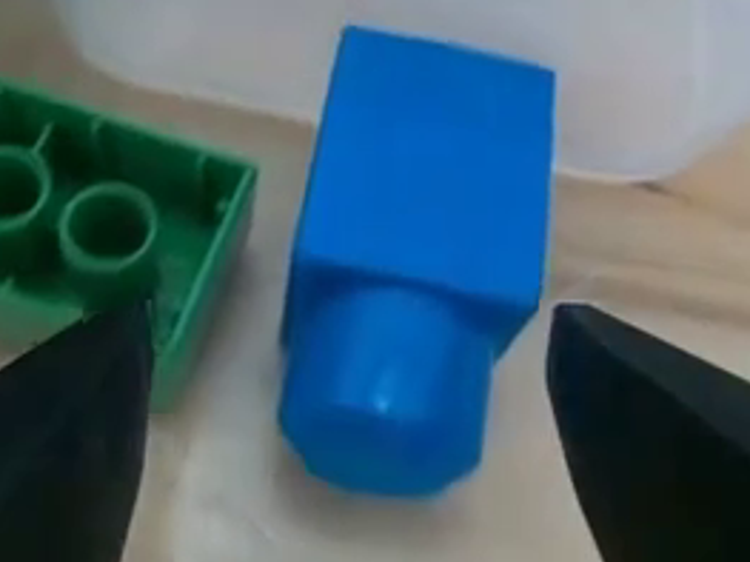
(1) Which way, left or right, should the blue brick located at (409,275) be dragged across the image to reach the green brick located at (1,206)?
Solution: Left
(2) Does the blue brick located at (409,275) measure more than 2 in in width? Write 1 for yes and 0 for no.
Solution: 0
